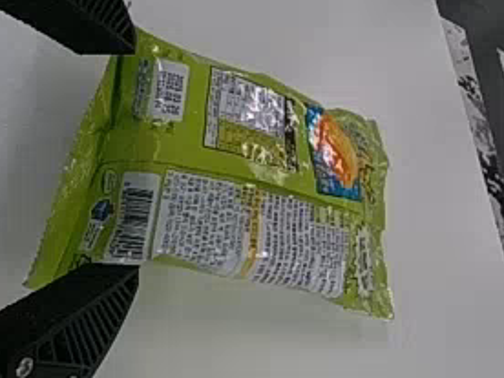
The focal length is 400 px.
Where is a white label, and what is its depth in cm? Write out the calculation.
Position in the image: (125, 252)
Edge pixels: (124, 261), (144, 174)
Span in the image = √((144 − 124)² + (261 − 174)²) = 89 px
Actual span ≈ 4.4 cm
Distance from the camera = focal length × actual span / span in the image = 400 × 4.4 / 89 = 19.8 cm
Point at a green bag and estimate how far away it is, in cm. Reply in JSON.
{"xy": [221, 183], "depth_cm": 22.5}
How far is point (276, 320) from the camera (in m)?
0.270
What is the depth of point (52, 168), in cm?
23.3
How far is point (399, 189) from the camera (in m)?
0.387
